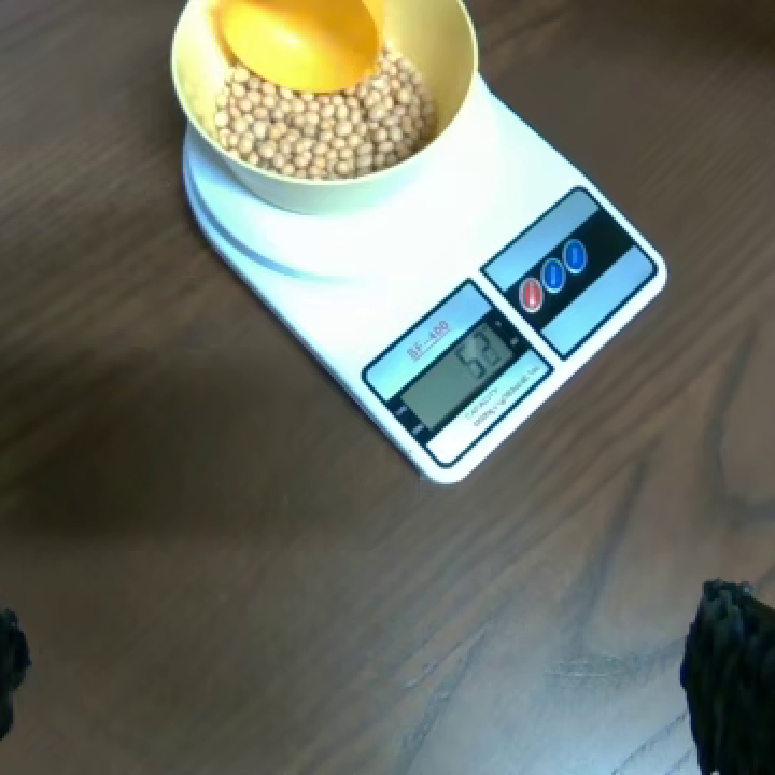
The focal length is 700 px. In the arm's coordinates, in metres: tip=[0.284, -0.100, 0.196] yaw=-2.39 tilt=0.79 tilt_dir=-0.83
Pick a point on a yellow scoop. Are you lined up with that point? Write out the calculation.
Yellow scoop: pixel (306, 41)
Going straight down, the gripper lands at: (349, 631)
Error right in the image ≈ -0.020 m
Error up in the image ≈ 0.232 m
Image right, in the arm's axes = (cos(yaw), sin(yaw)) = (cos(-2.39), sin(-2.39)) = (-0.731, -0.683)
Image up, in the arm's axes = (-sin(yaw), cos(yaw)) = (0.683, -0.731)
Move = error right × image right + error up × image up = -0.020 × (-0.731, -0.683) + 0.232 × (0.683, -0.731) = (0.173, -0.156) m
Goal = tip + move = (0.284, -0.100) + (0.173, -0.156) = (0.457, -0.256) m
Distance to move = √(0.173² + (-0.156)²) = 0.233 m
Lined up (within 0.02 m)? 0.233 ≥ 0.02, so no
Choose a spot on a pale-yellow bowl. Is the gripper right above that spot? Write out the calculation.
Pale-yellow bowl: pixel (431, 35)
Going straight down, the gripper lands at: (349, 631)
Error right in the image ≈ 0.032 m
Error up in the image ≈ 0.238 m
Image right, in the arm's axes = (cos(yaw), sin(yaw)) = (cos(-2.39), sin(-2.39)) = (-0.731, -0.683)
Image up, in the arm's axes = (-sin(yaw), cos(yaw)) = (0.683, -0.731)
Move = error right × image right + error up × image up = 0.032 × (-0.731, -0.683) + 0.238 × (0.683, -0.731) = (0.139, -0.196) m
Goal = tip + move = (0.284, -0.100) + (0.139, -0.196) = (0.423, -0.296) m
Distance to move = √(0.139² + (-0.196)²) = 0.240 m
Lined up (within 0.02 m)? 0.240 ≥ 0.02, so no
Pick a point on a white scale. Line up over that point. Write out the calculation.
White scale: pixel (455, 291)
Going straight down, the gripper lands at: (349, 631)
Error right in the image ≈ 0.045 m
Error up in the image ≈ 0.142 m
Image right, in the arm's axes = (cos(yaw), sin(yaw)) = (cos(-2.39), sin(-2.39)) = (-0.731, -0.683)
Image up, in the arm's axes = (-sin(yaw), cos(yaw)) = (0.683, -0.731)
Move = error right × image right + error up × image up = 0.045 × (-0.731, -0.683) + 0.142 × (0.683, -0.731) = (0.064, -0.135) m
Goal = tip + move = (0.284, -0.100) + (0.064, -0.135) = (0.348, -0.235) m
Distance to move = √(0.064² + (-0.135)²) = 0.149 m
Already lined up (within 0.02 m)? 0.149 ≥ 0.02, so no
